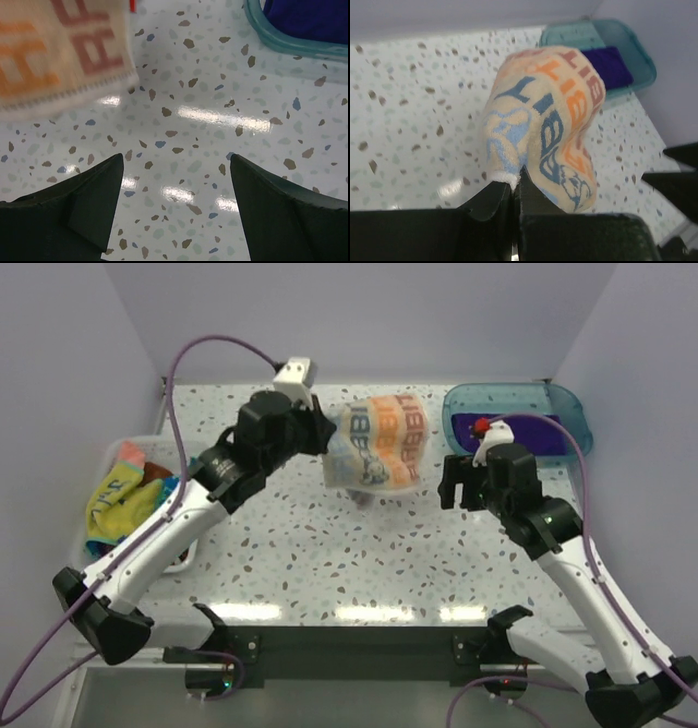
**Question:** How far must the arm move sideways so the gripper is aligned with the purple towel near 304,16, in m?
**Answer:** 0.202 metres right.

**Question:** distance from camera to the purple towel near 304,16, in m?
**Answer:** 0.336 metres.

